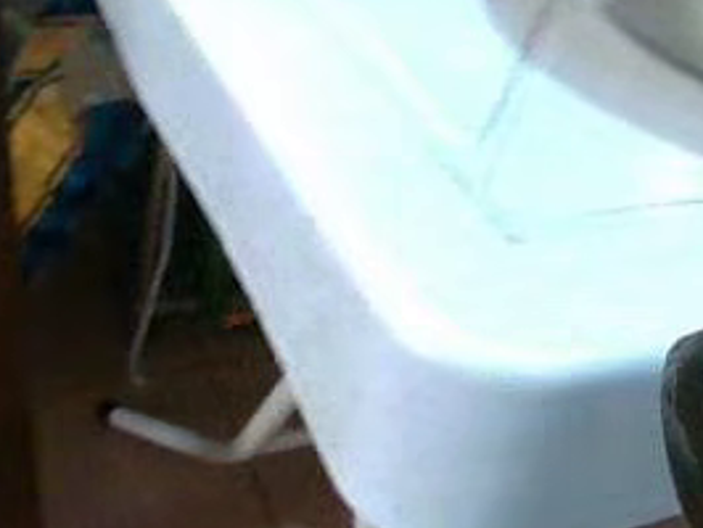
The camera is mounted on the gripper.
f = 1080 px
Q1. How far back from the spot at 551,336 is the spot at 537,85 along the optical axis?
1: 40 mm
2: 13 mm
3: 23 mm
4: 71 mm
A1. 4

Q2. How far back from the spot at 326,328 is the spot at 64,125 along the optical axis?
1: 1410 mm
2: 687 mm
A2. 2

Q3. How far back from the spot at 514,318 is the spot at 434,80 along the optical axis?
1: 35 mm
2: 65 mm
3: 19 mm
A3. 2

Q4. Depth estimate for the spot at 426,3, please.
1: 268 mm
2: 588 mm
A4. 1

Q5. Quick check: how far is the spot at 537,85 from the spot at 426,3?
1: 64 mm
2: 44 mm
A5. 2

